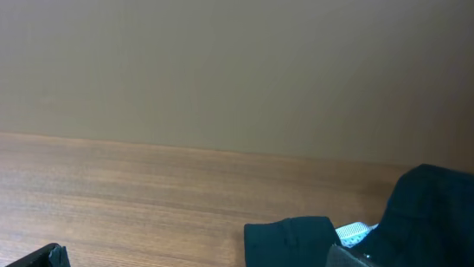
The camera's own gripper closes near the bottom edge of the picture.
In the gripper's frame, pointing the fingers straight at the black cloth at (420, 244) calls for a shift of 272 millimetres right and 169 millimetres down.
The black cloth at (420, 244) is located 375 millimetres from the end effector's fingertips.
